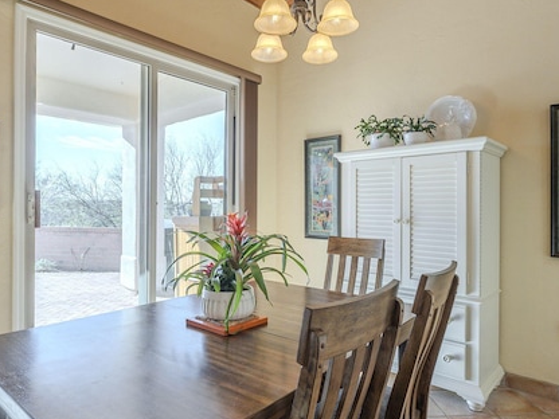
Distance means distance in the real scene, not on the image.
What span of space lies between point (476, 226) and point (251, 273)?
1580 millimetres

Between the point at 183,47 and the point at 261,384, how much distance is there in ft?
8.84

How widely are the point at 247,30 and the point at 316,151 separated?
1.32 m

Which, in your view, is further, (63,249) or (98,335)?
(63,249)

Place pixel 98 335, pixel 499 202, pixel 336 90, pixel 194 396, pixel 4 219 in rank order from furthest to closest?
pixel 336 90 → pixel 499 202 → pixel 4 219 → pixel 98 335 → pixel 194 396

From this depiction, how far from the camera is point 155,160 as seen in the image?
295 cm

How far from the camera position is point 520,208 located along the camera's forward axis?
2547 mm

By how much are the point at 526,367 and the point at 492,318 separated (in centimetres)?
41

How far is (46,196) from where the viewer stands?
239cm

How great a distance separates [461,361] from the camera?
2.36 meters

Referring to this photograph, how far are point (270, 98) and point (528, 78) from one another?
2216 millimetres

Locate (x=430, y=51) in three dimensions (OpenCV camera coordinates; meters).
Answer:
(1.17, -1.23, 2.91)

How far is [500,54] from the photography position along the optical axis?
2600 mm

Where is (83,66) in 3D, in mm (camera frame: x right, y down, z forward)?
(-1343, -986, 2616)

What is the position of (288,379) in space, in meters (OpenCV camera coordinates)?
(0.02, 0.46, 1.05)

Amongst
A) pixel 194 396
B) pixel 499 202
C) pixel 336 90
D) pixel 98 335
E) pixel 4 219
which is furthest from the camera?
pixel 336 90

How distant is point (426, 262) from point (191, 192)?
6.41 feet

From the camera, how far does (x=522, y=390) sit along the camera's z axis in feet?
8.36

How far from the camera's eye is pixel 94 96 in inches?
107

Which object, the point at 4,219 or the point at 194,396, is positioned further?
the point at 4,219

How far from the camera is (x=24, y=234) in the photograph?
2238 millimetres

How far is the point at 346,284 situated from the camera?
2897 mm

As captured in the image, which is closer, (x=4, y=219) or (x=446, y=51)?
(x=4, y=219)
